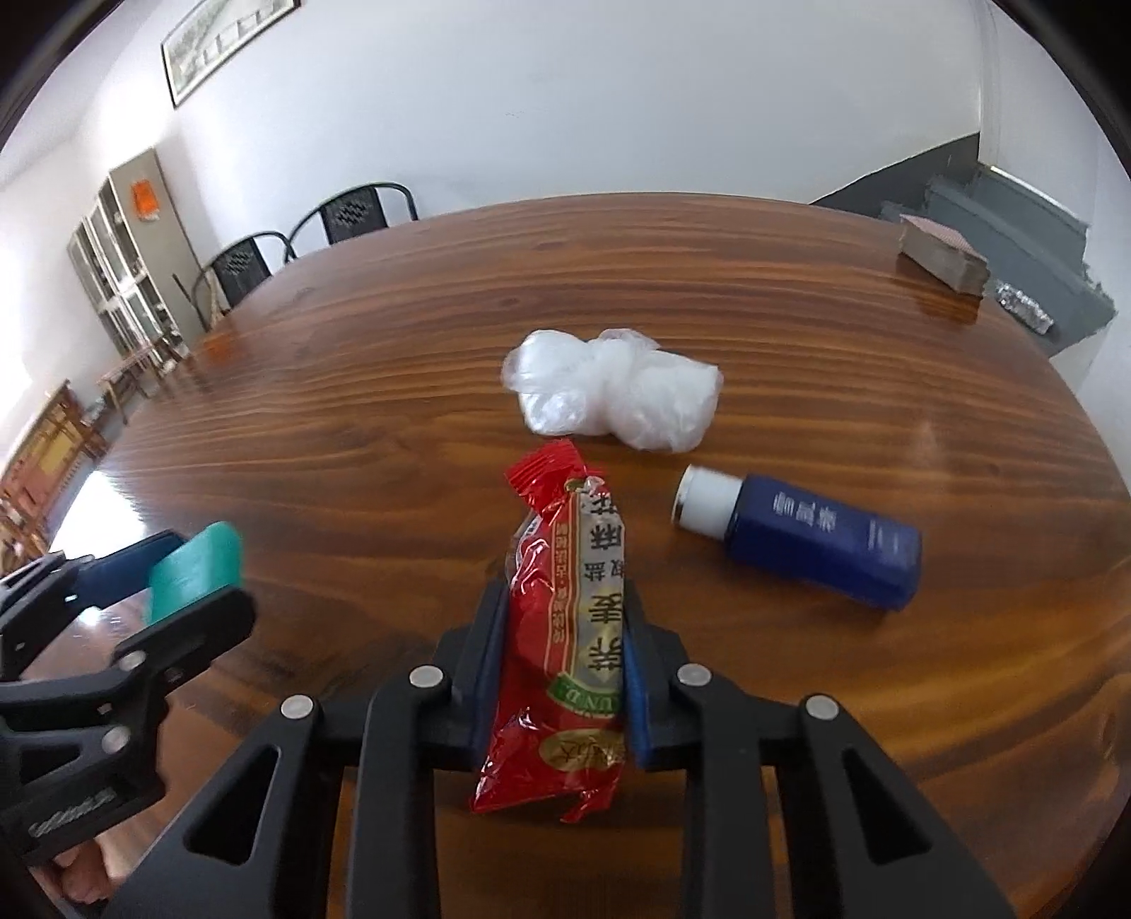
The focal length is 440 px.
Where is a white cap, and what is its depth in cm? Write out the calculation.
Location: (708, 502)
Edges: (695, 532), (715, 471)
Span in the image = √((715 − 695)² + (532 − 471)²) = 64 px
Real span ≈ 2.1 cm
Depth = focal length × real span ÷ span in the image = 440 × 2.1 ÷ 64 = 14.4 cm
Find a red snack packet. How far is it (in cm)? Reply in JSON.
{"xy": [559, 495], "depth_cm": 12.9}
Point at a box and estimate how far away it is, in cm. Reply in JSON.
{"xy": [195, 577], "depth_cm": 10.3}
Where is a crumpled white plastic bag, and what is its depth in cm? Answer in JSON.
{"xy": [616, 400], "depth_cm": 14.9}
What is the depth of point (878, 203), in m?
1.061
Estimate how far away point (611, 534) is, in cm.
11.4
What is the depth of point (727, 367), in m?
0.202
